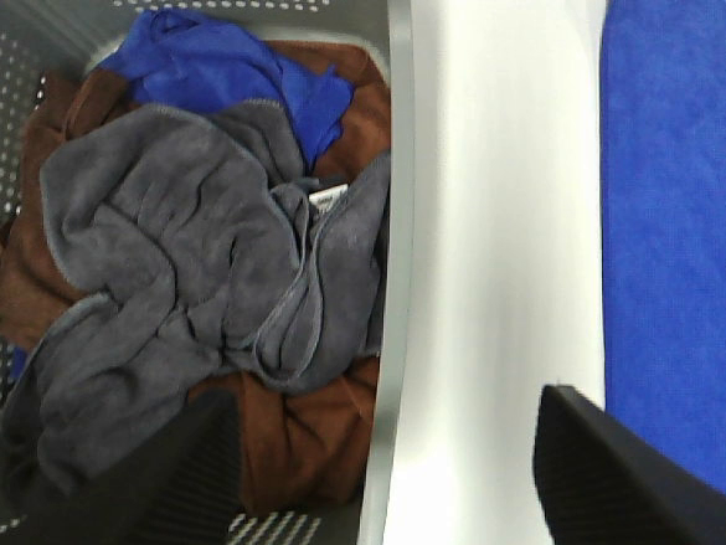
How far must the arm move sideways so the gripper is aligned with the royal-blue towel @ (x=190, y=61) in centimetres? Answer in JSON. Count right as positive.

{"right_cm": -12.8}

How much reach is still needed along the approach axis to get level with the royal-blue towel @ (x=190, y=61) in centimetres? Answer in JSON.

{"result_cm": 34.4}

